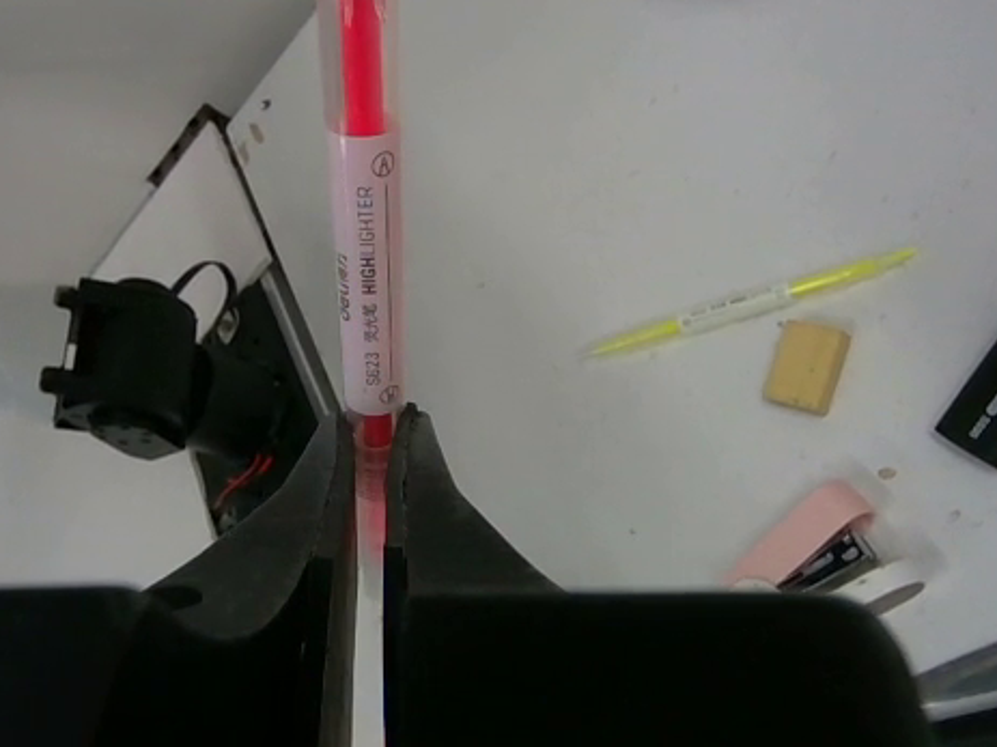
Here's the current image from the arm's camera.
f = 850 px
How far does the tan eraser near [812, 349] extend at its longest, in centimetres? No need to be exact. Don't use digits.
three centimetres
